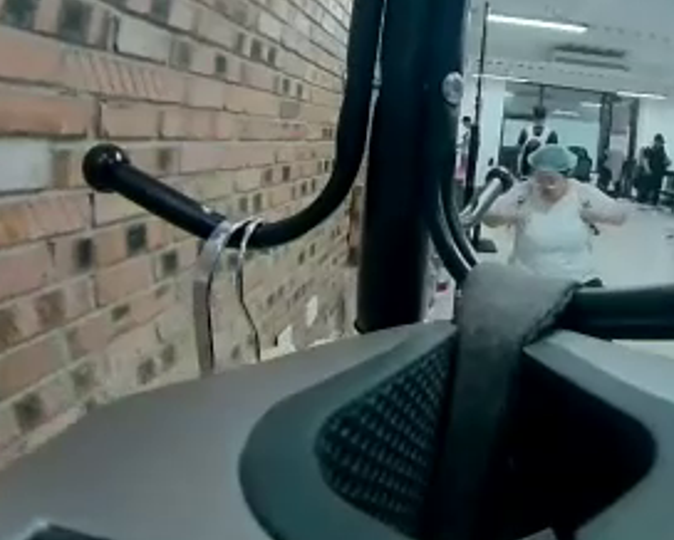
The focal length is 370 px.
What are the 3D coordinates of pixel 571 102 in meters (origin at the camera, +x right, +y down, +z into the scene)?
(2.289, -1.576, 2.942)

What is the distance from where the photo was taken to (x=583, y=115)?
9.574ft

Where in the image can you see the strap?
(477,357)

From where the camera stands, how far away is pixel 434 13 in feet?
0.377

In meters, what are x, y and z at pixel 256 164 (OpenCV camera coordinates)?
(-0.191, -0.231, 0.868)

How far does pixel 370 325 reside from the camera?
168 mm

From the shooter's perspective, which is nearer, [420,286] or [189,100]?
[420,286]

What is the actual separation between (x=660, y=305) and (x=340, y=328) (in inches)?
70.05

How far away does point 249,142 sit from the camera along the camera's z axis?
2.663ft

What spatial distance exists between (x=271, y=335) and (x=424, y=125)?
105.6 cm

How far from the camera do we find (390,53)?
126 mm

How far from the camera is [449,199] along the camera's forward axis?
0.459ft

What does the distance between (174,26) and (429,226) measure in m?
0.584

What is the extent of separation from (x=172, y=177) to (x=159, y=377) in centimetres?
34.9

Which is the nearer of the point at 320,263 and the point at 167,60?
the point at 167,60

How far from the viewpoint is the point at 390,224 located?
150mm

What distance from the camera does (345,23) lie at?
1.103m

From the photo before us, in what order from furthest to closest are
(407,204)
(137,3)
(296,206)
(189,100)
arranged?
1. (296,206)
2. (189,100)
3. (137,3)
4. (407,204)
